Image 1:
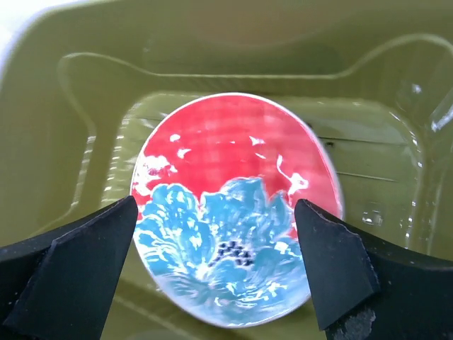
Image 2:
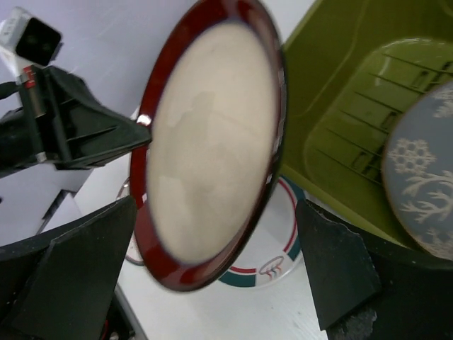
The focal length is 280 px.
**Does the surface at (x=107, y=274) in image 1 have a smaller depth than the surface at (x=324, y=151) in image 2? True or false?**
True

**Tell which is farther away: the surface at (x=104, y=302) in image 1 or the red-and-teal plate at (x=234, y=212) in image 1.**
The red-and-teal plate at (x=234, y=212) in image 1

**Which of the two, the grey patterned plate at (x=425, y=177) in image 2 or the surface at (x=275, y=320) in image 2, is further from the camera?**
The surface at (x=275, y=320) in image 2

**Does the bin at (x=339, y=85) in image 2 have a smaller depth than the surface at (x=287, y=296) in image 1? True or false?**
False

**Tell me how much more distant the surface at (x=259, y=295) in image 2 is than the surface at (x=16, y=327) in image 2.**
32.5 cm

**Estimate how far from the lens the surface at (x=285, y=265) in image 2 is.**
37.2 cm

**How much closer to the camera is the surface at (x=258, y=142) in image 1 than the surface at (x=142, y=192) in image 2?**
4.3 cm

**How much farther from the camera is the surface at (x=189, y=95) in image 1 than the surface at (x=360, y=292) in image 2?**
25.6 cm

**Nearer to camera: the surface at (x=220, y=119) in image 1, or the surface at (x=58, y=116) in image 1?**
The surface at (x=220, y=119) in image 1

